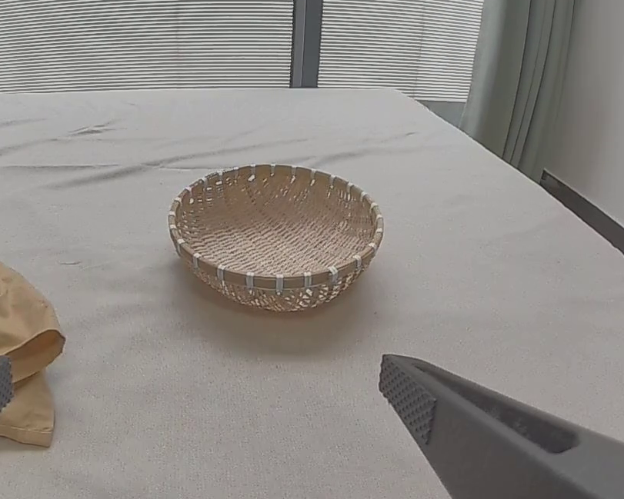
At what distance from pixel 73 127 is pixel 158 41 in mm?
601

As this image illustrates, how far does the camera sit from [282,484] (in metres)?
0.316

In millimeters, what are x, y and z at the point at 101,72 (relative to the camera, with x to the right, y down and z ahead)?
(-771, -653, 1245)

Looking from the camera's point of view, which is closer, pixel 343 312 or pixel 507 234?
pixel 343 312

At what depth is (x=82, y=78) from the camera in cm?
123.4

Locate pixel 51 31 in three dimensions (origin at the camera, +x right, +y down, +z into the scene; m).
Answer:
(-0.934, -0.788, 1.102)

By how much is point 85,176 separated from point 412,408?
748mm

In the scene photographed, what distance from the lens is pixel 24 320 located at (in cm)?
32.1

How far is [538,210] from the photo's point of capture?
30.23 inches

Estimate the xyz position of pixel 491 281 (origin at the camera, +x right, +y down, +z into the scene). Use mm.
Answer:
(251, 50, 567)

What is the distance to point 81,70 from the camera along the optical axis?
3.989ft

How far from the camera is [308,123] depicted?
3.443 ft

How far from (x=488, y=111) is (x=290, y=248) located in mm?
1300

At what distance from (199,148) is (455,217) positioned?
536mm

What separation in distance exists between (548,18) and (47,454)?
6.073 feet

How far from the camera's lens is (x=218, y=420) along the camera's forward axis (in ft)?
1.154

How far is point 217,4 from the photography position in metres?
1.236

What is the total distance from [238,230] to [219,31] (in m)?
1.059

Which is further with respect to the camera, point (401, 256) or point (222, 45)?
point (222, 45)

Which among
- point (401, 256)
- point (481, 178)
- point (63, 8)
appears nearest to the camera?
point (401, 256)

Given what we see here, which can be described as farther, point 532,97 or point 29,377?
point 532,97

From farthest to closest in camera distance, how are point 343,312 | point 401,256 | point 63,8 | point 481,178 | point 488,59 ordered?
point 488,59 → point 63,8 → point 481,178 → point 401,256 → point 343,312

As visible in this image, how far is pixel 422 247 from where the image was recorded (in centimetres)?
61.5
